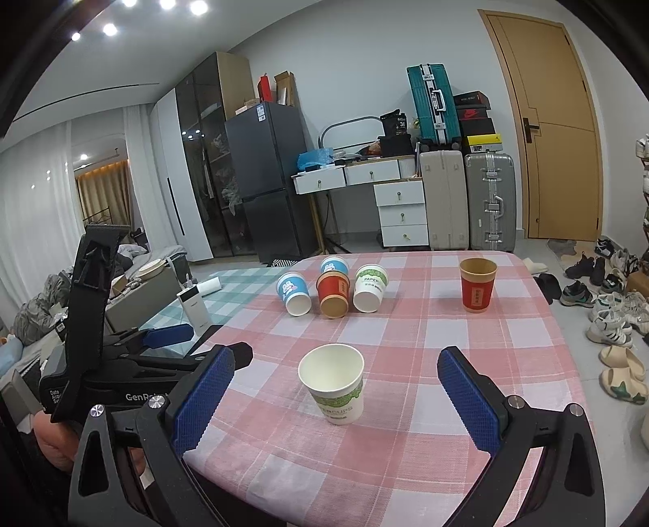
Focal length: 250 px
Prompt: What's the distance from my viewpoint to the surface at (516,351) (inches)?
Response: 11.7 inches

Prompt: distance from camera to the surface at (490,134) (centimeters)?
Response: 127.1 centimeters

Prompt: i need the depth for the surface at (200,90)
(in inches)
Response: 71.7 inches

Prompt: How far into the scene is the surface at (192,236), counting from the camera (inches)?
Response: 107.7 inches

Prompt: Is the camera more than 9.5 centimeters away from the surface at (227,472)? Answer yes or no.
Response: Yes

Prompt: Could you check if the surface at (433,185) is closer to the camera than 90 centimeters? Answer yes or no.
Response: No

